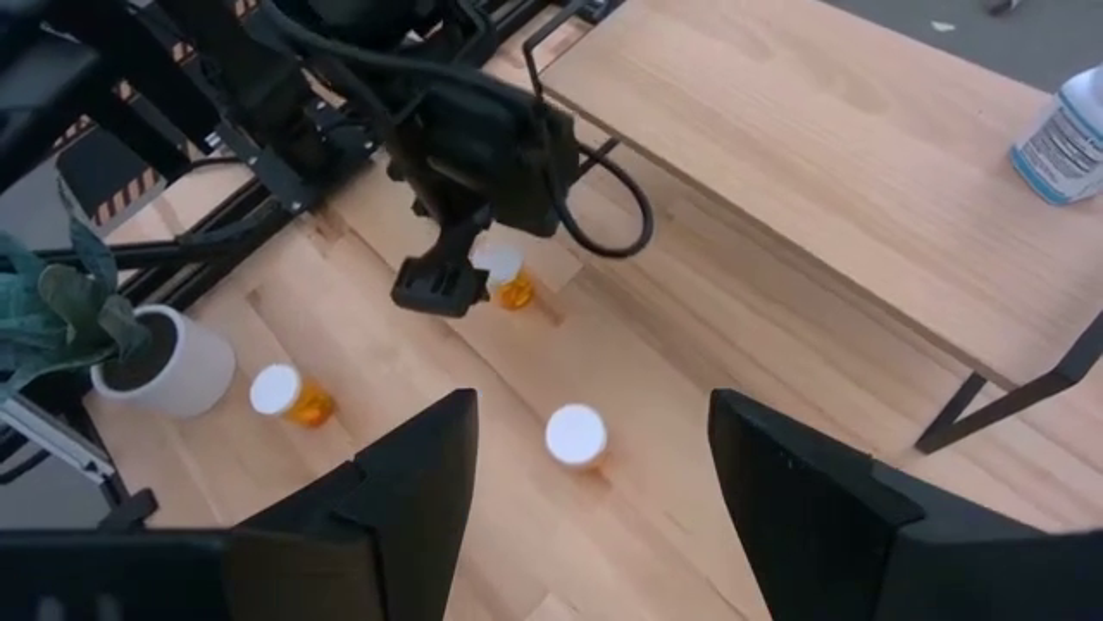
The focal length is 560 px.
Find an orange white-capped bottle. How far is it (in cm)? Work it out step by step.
Pixel: (504, 282)
Endpoints: (488, 243), (524, 306)
Span in pixels = √((524 - 488)² + (306 - 243)²) = 73 px
True span ≈ 7.2 cm
Depth = focal length × true span / span in pixels = 560 × 7.2 / 73 = 55.2 cm
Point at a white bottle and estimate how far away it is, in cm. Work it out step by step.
Pixel: (1059, 149)
Endpoints: (1057, 94), (1057, 204)
Span in pixels = 204 - 94 = 110 px
True span ≈ 6.5 cm
Depth = focal length × true span / span in pixels = 560 × 6.5 / 110 = 33.1 cm
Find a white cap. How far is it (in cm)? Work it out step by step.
Pixel: (576, 437)
Endpoints: (554, 457), (597, 414)
Span in pixels = √((597 - 554)² + (457 - 414)²) = 61 px
True span ≈ 4.5 cm
Depth = focal length × true span / span in pixels = 560 × 4.5 / 61 = 41.3 cm
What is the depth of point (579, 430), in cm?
41.7
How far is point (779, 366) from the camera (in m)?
0.478
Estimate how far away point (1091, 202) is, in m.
0.338
